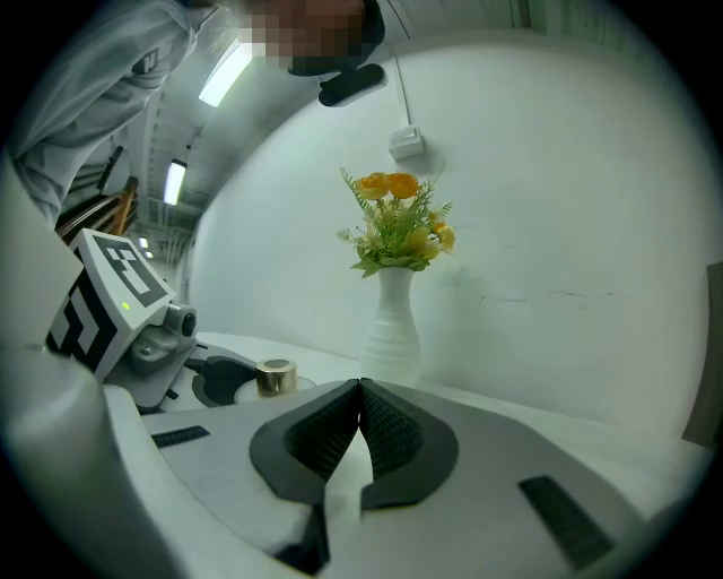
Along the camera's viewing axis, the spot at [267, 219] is 0.774 metres out.
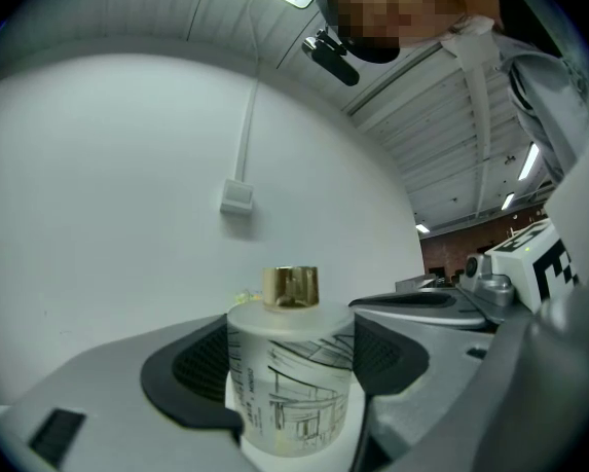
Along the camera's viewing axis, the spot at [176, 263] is 0.338 metres out.
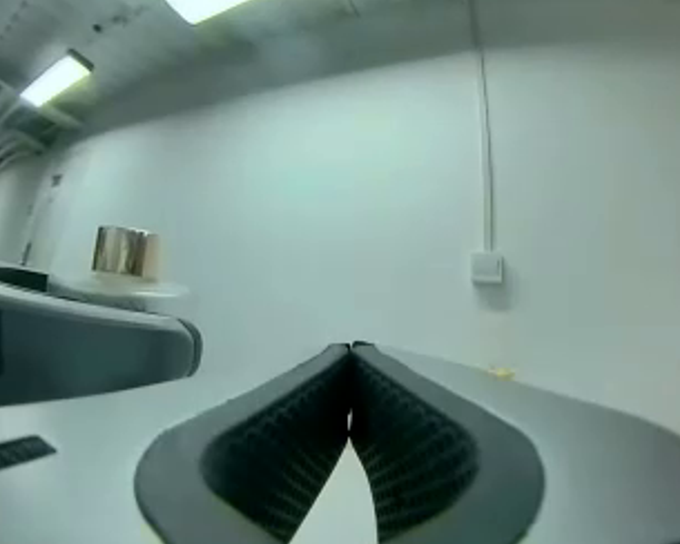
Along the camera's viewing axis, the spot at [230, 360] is 1.395 metres out.
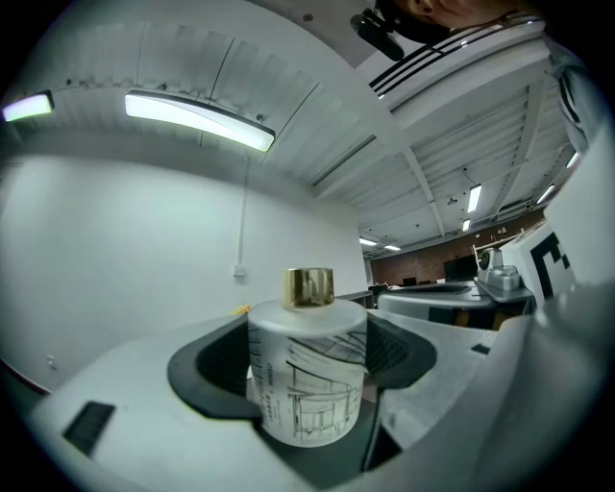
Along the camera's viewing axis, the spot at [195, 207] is 1.079 metres out.
